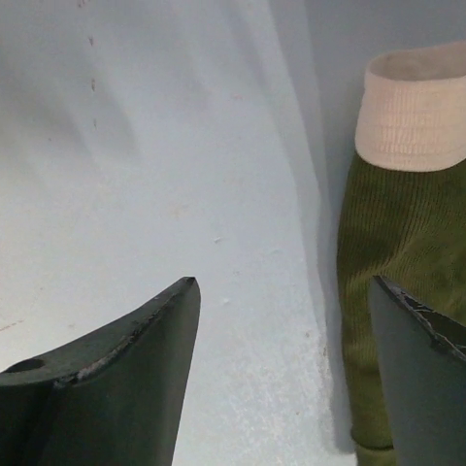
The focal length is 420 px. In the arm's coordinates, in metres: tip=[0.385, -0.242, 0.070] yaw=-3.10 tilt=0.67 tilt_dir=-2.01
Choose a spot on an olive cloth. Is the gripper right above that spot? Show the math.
Olive cloth: pixel (457, 225)
Spot straight below the gripper: (242, 240)
Offset right in the picture ≈ 0.114 m
Offset up in the picture ≈ 0.000 m
Picture right, in the arm's axes = (cos(yaw), sin(yaw)) = (cos(-3.10), sin(-3.10)) = (-0.999, -0.042)
Picture up, in the arm's axes = (-sin(yaw), cos(yaw)) = (0.042, -0.999)
Move = offset right × picture right + offset up × picture up = 0.114 × (-0.999, -0.042) + 0.000 × (0.042, -0.999) = (-0.114, -0.005) m
Target = tip + move = (0.385, -0.242) + (-0.114, -0.005) = (0.271, -0.247) m
Distance to move = √((-0.114)² + (-0.005)²) = 0.114 m
Lined up (within 0.02 m)? 0.114 ≥ 0.02, so no
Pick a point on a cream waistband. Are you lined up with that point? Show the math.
Cream waistband: pixel (446, 89)
Spot straight below the gripper: (242, 240)
Offset right in the picture ≈ 0.073 m
Offset up in the picture ≈ 0.068 m
Picture right, in the arm's axes = (cos(yaw), sin(yaw)) = (cos(-3.10), sin(-3.10)) = (-0.999, -0.042)
Picture up, in the arm's axes = (-sin(yaw), cos(yaw)) = (0.042, -0.999)
Move = offset right × picture right + offset up × picture up = 0.073 × (-0.999, -0.042) + 0.068 × (0.042, -0.999) = (-0.070, -0.071) m
Target = tip + move = (0.385, -0.242) + (-0.070, -0.071) = (0.315, -0.313) m
Distance to move = √((-0.070)² + (-0.071)²) = 0.100 m
Lined up (within 0.02 m)? 0.100 ≥ 0.02, so no
